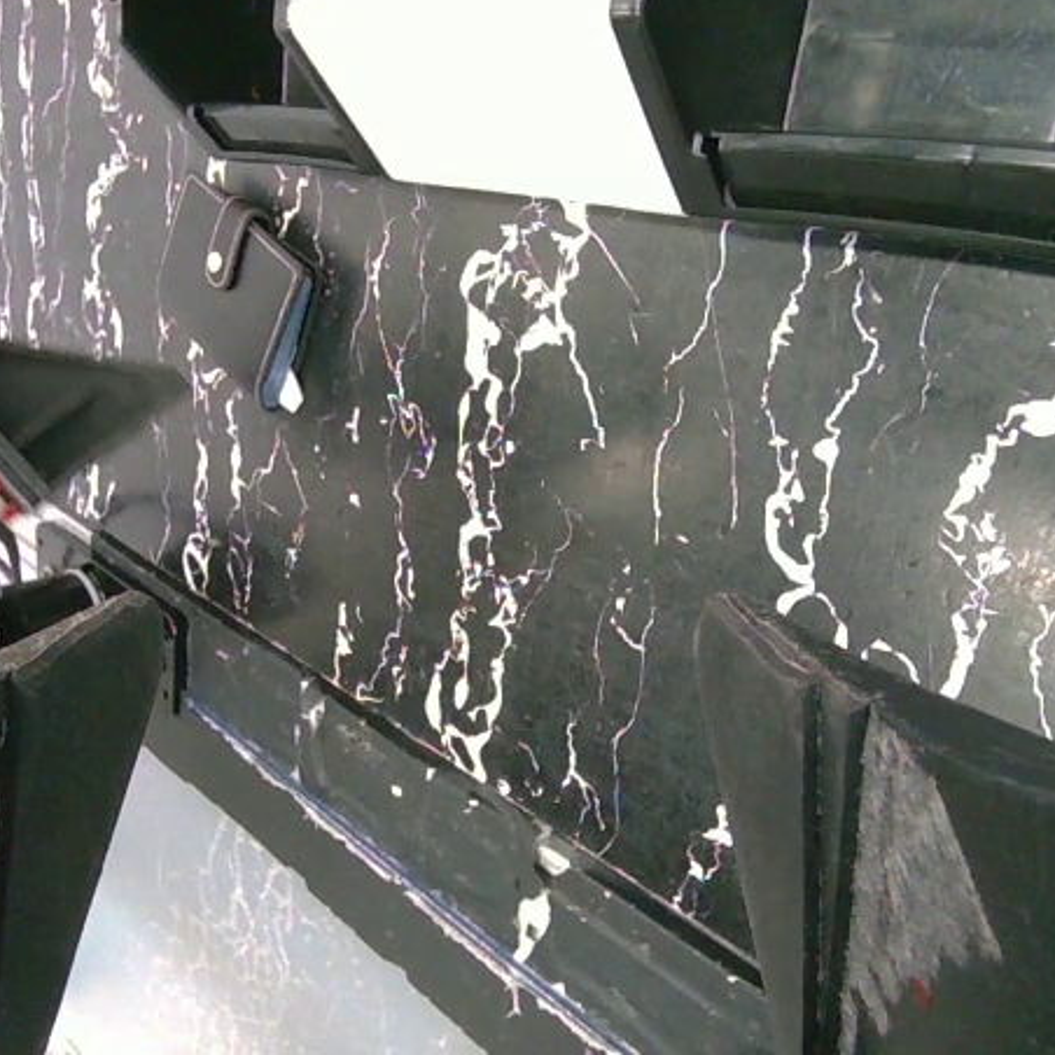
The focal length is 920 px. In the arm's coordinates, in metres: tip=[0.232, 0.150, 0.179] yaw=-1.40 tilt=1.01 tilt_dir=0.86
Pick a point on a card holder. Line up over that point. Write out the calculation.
Card holder: pixel (234, 285)
Going straight down, the gripper lands at: (841, 497)
Gap right in the picture ≈ -0.306 m
Gap up in the picture ≈ 0.072 m
Picture right, in the arm's axes = (cos(yaw), sin(yaw)) = (cos(-1.40), sin(-1.40)) = (0.170, -0.985)
Picture up, in the arm's axes = (-sin(yaw), cos(yaw)) = (0.985, 0.170)
Move = gap right · picture right + gap up · picture up = -0.306 · (0.170, -0.985) + 0.072 · (0.985, 0.170) = (0.019, 0.314) m
Goal = tip + move = (0.232, 0.150) + (0.019, 0.314) = (0.251, 0.464) m
Length of the move = √(0.019² + 0.314²) = 0.315 m
Already lined up (within 0.02 m)? 0.315 ≥ 0.02, so no
